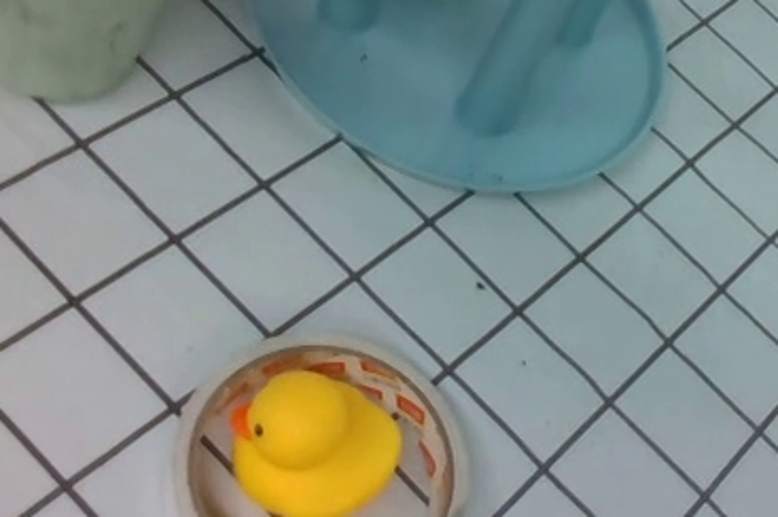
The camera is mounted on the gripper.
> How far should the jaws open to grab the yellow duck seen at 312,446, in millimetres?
45
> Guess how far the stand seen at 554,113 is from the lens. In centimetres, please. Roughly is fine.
53
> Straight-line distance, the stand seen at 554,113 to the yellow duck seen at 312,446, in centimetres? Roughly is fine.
20
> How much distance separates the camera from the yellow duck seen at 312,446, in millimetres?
375
